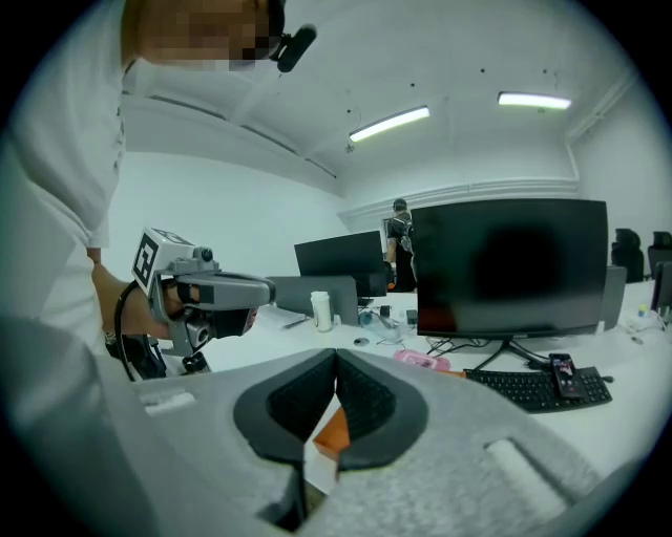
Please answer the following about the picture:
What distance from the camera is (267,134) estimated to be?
7.205 feet

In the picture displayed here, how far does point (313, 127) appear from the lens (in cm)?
233.2

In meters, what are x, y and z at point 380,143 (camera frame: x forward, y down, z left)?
(2.839, -2.693, -0.964)

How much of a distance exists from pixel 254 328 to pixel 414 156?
4006mm

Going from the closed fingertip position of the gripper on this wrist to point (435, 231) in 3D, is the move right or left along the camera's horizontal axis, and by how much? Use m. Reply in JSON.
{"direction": "right", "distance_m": 0.263}

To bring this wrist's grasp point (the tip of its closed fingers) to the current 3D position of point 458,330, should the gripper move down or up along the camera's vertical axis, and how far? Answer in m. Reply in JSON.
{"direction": "down", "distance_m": 0.126}

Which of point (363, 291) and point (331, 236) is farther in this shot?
point (331, 236)

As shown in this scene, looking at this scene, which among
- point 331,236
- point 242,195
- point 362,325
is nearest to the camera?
point 362,325

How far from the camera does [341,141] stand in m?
2.770

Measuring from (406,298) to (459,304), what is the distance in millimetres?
759

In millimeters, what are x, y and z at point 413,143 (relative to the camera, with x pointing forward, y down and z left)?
(2727, -2719, -1682)

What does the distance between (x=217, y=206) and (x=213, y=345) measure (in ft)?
5.743

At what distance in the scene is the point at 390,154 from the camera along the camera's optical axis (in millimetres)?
3076

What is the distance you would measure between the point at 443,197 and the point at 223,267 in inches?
152.76

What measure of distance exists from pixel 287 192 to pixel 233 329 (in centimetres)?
283.7

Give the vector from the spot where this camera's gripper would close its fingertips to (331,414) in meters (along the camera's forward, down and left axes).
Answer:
(0.207, 0.317, 0.005)

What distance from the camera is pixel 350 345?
2.048 feet

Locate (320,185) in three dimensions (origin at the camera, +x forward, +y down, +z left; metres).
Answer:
(3.310, -1.855, 0.340)

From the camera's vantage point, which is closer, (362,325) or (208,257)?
(208,257)

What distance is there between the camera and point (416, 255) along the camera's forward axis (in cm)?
40.2

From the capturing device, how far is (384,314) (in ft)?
2.485

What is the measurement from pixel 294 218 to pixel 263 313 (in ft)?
6.586

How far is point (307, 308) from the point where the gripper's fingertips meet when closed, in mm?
897

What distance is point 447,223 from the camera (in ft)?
1.133

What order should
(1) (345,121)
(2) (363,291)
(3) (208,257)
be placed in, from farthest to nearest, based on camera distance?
(1) (345,121), (2) (363,291), (3) (208,257)

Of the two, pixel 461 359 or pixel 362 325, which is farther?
pixel 362 325

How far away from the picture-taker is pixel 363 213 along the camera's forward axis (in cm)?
367.1
